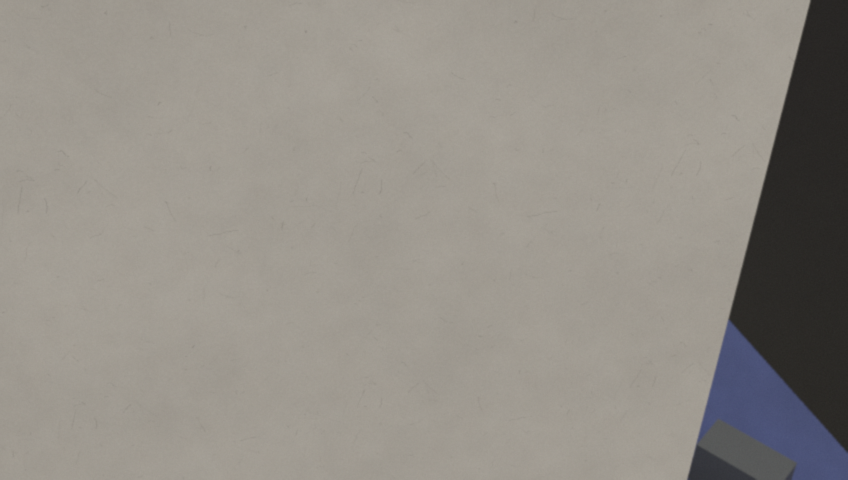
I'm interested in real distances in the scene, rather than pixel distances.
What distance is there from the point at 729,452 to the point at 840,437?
2.235 feet

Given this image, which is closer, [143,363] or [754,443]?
[143,363]

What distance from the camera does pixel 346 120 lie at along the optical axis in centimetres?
29.9

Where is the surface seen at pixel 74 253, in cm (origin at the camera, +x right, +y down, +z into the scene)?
(-8.6, 0.3, 31.7)

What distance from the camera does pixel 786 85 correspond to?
0.307 metres

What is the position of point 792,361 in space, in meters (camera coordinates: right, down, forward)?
(0.429, 0.141, 1.502)

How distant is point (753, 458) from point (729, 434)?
2.3 centimetres

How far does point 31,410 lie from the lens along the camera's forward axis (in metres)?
0.353

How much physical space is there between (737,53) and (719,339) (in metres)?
0.098

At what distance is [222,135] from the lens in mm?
298

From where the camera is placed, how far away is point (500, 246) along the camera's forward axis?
33.2cm

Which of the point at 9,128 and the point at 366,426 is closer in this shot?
the point at 9,128

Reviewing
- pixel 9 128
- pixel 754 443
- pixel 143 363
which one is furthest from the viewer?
pixel 754 443

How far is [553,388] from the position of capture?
372 mm

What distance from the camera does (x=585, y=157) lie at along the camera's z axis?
315 mm

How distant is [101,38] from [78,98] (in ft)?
0.056

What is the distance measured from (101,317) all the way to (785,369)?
51.13 inches

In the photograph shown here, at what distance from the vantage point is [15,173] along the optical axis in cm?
29.9

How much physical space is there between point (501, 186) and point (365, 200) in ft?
0.111

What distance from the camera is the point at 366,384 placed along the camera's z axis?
36.2 cm

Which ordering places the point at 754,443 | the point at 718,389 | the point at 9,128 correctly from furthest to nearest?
the point at 718,389
the point at 754,443
the point at 9,128

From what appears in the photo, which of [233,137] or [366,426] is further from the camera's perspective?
[366,426]

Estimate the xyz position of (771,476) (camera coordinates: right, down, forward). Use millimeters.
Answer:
(222, 151, 824)
